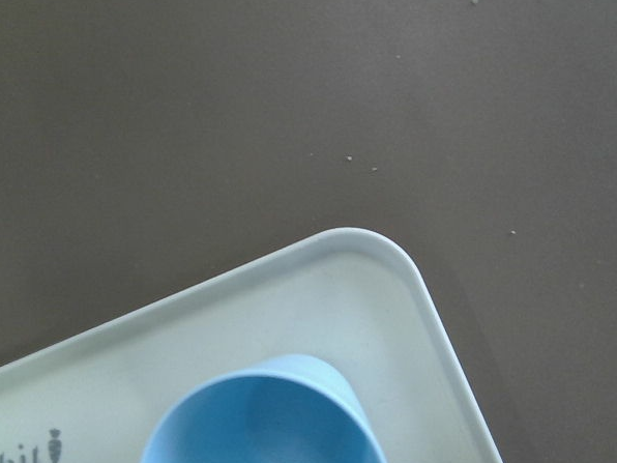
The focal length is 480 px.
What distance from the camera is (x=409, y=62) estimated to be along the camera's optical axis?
22.9 cm

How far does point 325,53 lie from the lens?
0.768ft

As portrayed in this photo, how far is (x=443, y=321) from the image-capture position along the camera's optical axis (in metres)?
0.219

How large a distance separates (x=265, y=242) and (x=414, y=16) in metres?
0.131

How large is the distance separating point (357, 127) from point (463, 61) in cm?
5.9

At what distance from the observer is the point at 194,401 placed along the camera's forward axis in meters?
0.151

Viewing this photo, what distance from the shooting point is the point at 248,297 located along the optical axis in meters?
0.228

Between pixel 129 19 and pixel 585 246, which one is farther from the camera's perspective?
pixel 129 19

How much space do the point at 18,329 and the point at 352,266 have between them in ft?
0.560

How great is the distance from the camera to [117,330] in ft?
0.760

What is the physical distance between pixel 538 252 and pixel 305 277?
10.7 cm

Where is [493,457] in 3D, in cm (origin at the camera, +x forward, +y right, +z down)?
(20.9, 8.1, 9.9)

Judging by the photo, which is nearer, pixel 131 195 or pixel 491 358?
pixel 491 358

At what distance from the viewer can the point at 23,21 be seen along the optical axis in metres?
0.253

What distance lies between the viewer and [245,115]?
0.236 m

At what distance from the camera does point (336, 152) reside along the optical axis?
230 millimetres

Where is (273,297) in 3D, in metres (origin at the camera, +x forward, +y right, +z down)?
(0.227, -0.016, 0.031)

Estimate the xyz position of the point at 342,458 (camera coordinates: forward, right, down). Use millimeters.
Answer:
(215, 15, 102)

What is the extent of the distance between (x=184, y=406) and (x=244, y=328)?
0.266 feet

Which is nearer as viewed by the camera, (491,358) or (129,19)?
(491,358)

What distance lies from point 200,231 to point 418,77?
129 mm
